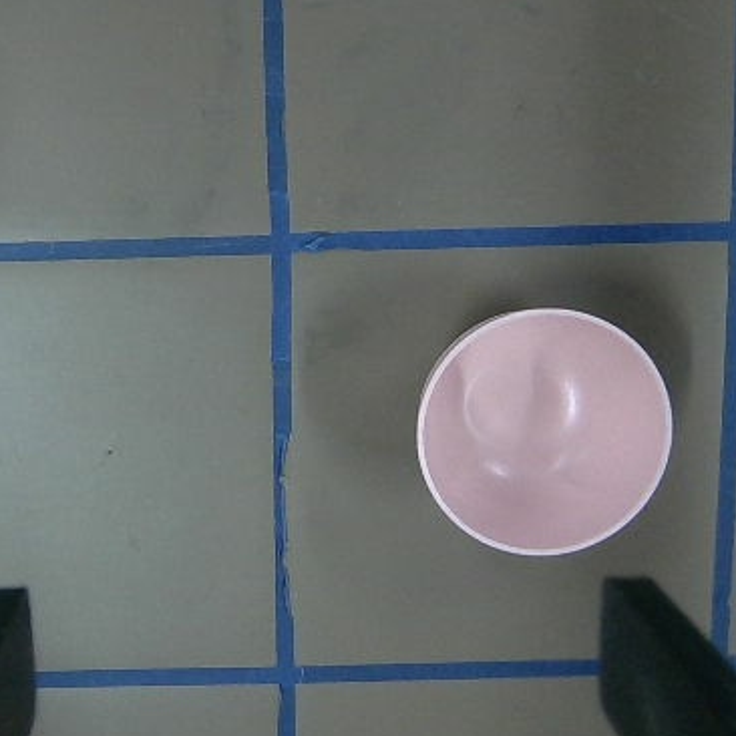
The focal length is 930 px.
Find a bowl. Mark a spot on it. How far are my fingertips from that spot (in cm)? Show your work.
Where the fingertips would meet: pixel (311, 604), depth ≈ 16.0 cm
Bowl: pixel (543, 425), depth ≈ 48.8 cm
Ahead = object depth - fingertip depth = 48.8 - 16.0 = 32.8 cm
Right of the fingertips ≈ 14.6 cm
Down from the fingertips ≈ 2.4 cm
Total distance = √(ahead² + right² + down²) = √(32.8² + 14.6² + 2.4²) = 36.0 cm
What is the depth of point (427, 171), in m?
0.47
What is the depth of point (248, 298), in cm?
48.3
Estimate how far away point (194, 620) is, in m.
0.51
